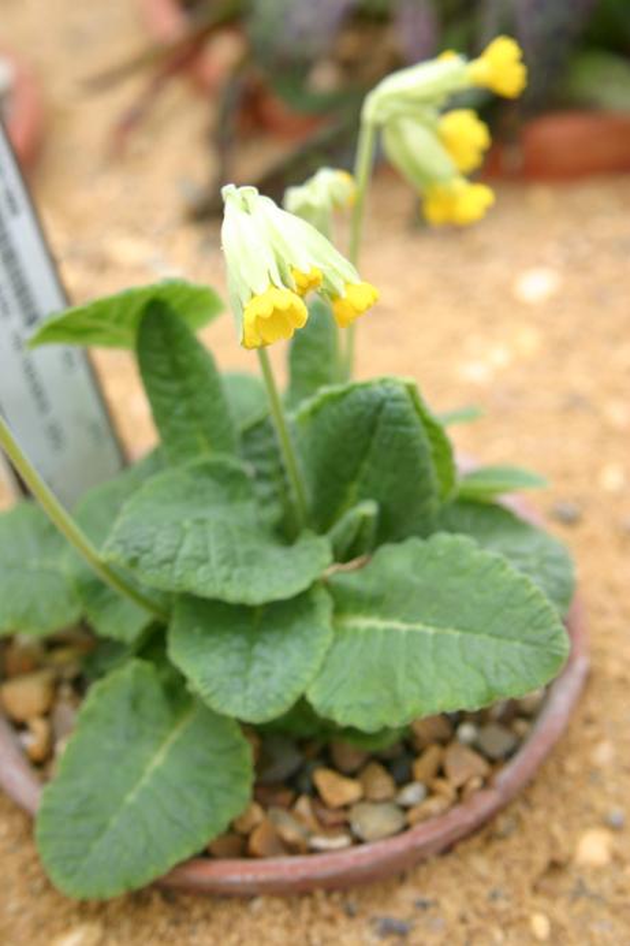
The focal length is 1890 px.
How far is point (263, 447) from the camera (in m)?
0.414
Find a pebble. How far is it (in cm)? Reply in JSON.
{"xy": [376, 819], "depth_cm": 39.0}
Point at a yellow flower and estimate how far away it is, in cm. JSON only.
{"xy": [457, 203], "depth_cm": 41.4}
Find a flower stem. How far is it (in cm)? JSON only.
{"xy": [360, 213], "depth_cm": 40.0}
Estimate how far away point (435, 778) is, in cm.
39.9
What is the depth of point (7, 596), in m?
0.405
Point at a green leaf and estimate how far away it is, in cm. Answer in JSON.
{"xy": [435, 636], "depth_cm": 36.8}
